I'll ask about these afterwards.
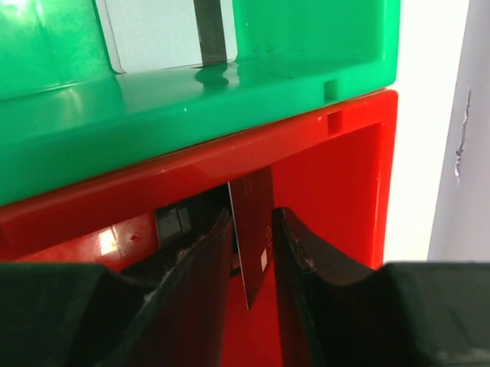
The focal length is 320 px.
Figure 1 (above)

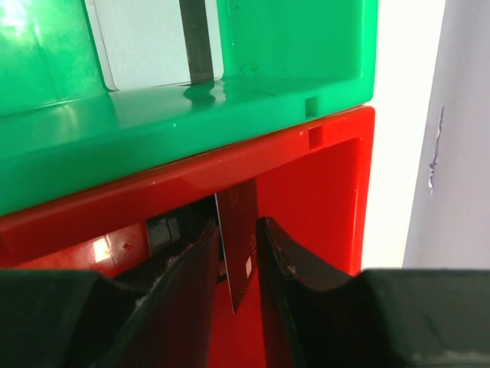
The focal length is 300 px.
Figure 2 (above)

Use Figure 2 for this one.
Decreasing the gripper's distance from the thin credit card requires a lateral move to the left.
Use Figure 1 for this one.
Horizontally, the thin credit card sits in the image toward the left.
